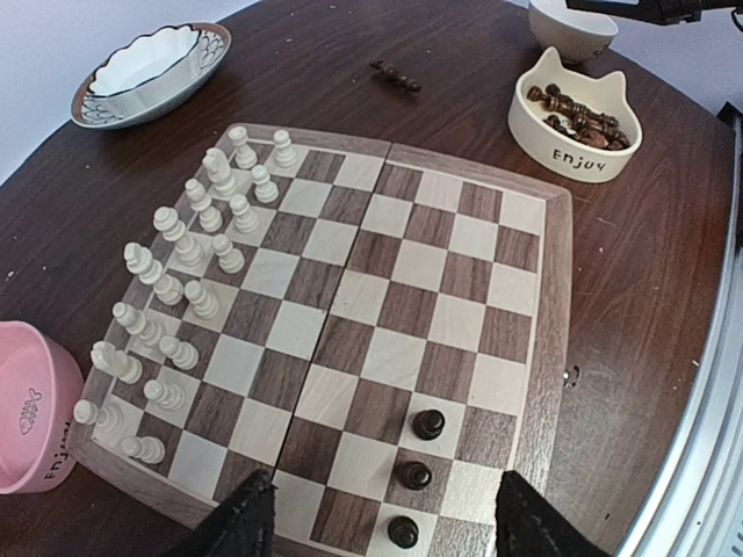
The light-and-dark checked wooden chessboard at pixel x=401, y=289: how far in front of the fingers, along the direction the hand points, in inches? 5.8 inches
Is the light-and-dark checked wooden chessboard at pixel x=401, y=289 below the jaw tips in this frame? no
